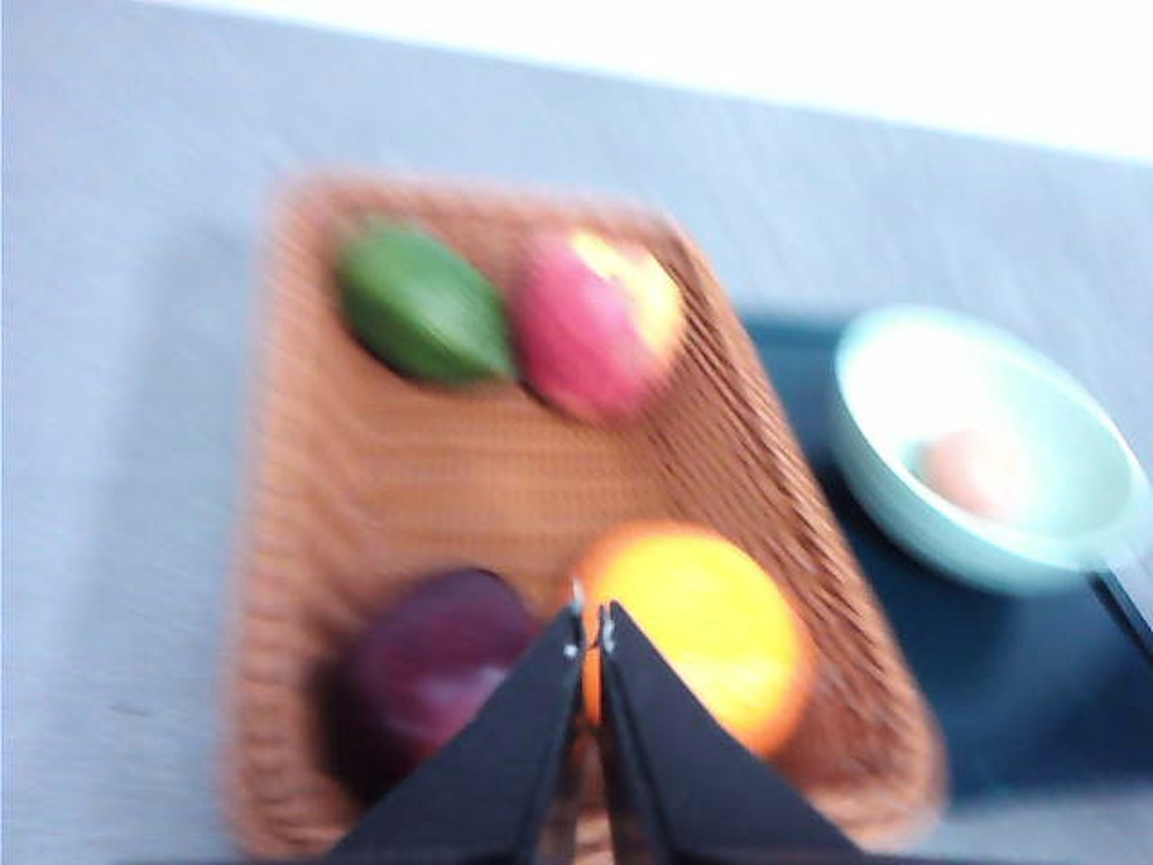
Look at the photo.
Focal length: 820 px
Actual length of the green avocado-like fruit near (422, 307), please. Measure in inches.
3.4
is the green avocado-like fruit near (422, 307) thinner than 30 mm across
No
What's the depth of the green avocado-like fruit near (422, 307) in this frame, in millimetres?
335
